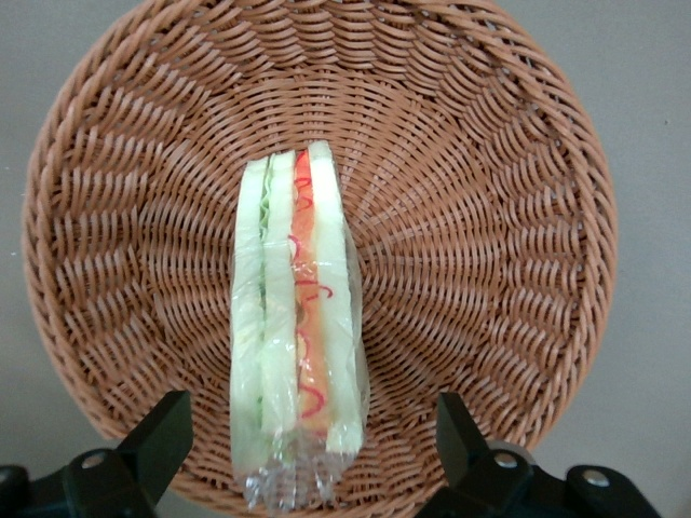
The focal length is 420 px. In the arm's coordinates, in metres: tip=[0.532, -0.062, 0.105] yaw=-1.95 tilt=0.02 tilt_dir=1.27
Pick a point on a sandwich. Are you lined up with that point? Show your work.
Sandwich: pixel (296, 323)
Where the gripper would land: (317, 398)
Error right in the image ≈ -0.007 m
Error up in the image ≈ 0.031 m
Image right, in the arm's axes = (cos(yaw), sin(yaw)) = (cos(-1.95), sin(-1.95)) = (-0.370, -0.929)
Image up, in the arm's axes = (-sin(yaw), cos(yaw)) = (0.929, -0.370)
Move = error right · image right + error up · image up = -0.007 · (-0.370, -0.929) + 0.031 · (0.929, -0.370) = (0.031, -0.005) m
New position = tip + move = (0.532, -0.062) + (0.031, -0.005) = (0.563, -0.067) m
Length of the move = √(0.031² + (-0.005)²) = 0.031 m
Lined up (within 0.02 m)? 0.031 ≥ 0.02, so no
